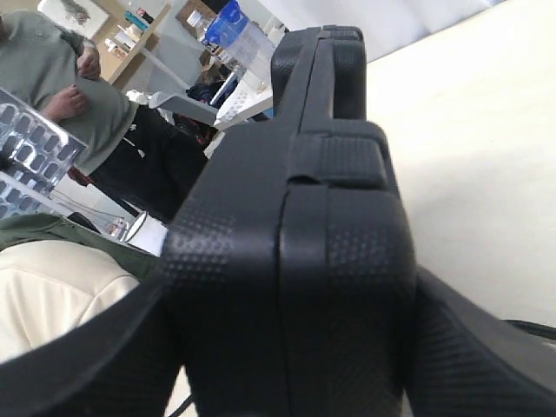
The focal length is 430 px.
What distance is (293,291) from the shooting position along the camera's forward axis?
0.082 metres

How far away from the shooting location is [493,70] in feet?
1.365

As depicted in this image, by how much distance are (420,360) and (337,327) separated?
26mm

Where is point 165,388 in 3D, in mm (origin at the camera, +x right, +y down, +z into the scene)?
(-25, 45, 98)

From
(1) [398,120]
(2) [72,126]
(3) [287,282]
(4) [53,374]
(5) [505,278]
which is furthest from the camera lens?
(2) [72,126]

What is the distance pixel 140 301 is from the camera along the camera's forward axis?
0.091 meters

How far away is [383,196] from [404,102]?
444 millimetres

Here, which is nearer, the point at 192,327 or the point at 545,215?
the point at 192,327

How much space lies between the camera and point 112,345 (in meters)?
0.073

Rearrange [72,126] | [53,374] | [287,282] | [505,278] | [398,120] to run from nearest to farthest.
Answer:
[53,374], [287,282], [505,278], [398,120], [72,126]

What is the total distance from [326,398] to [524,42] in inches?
16.64

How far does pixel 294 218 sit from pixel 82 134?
1281 mm

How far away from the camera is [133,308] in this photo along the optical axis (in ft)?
0.286

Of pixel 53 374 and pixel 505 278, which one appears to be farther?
pixel 505 278

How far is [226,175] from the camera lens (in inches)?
3.89

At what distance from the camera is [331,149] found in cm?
10.2

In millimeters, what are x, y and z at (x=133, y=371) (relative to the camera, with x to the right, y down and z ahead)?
(-26, 32, 78)

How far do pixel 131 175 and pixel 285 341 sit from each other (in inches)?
52.51

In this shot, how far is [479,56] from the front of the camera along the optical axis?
446 millimetres

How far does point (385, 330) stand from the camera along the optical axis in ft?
0.279

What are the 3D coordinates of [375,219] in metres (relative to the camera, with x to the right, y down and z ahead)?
(0.020, 0.006, 0.087)

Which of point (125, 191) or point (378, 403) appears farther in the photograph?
point (125, 191)

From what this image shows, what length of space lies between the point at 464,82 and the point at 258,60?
0.510 m
